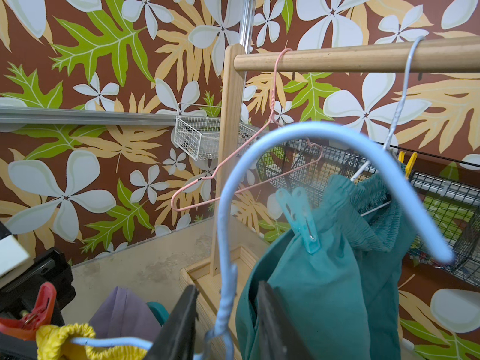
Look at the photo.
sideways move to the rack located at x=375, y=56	0.171 m to the right
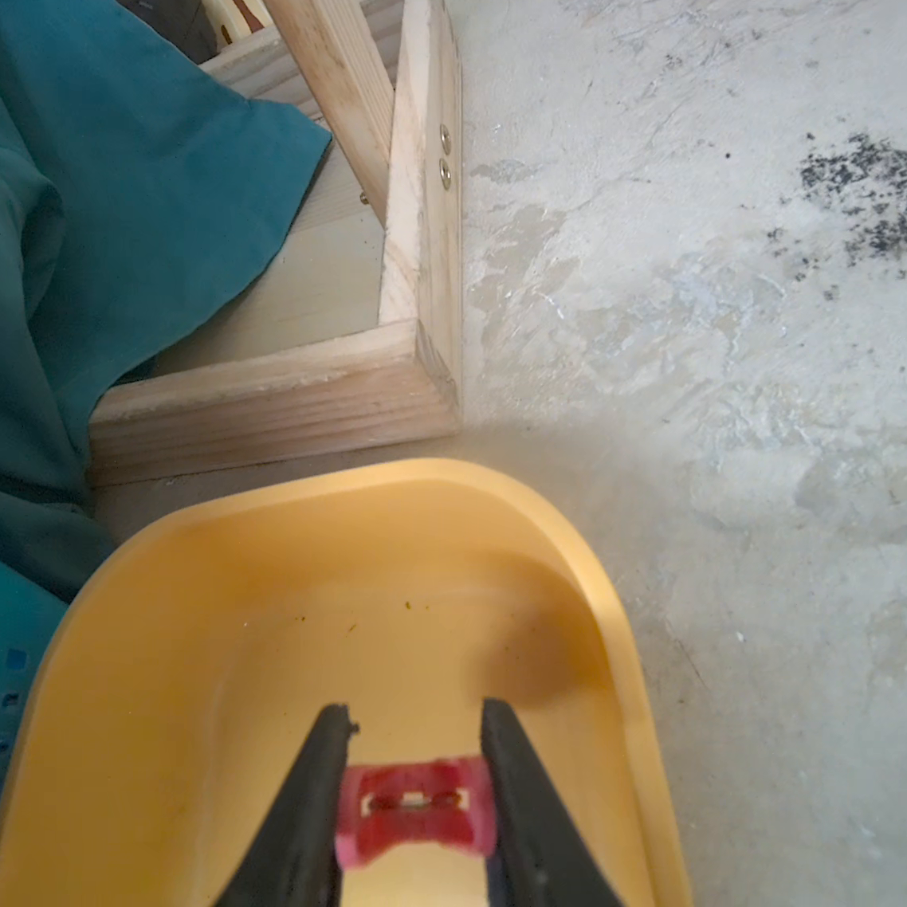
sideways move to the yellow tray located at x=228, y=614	0.066 m to the left
